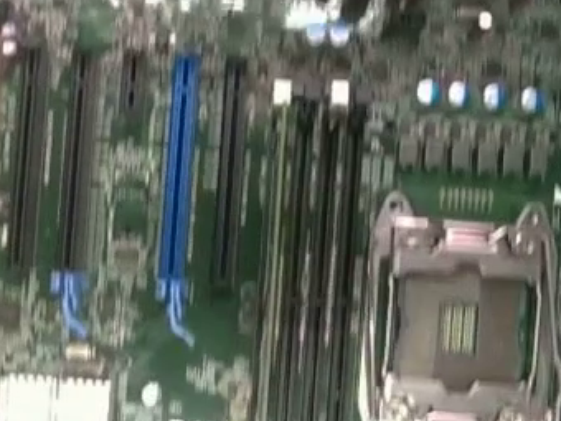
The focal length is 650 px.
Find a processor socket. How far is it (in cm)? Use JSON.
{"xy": [459, 345], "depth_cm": 25.8}
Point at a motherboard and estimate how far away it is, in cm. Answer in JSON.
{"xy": [324, 213], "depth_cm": 26.1}
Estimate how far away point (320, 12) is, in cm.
26.4
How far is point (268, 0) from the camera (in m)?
0.264
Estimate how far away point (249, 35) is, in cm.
26.4
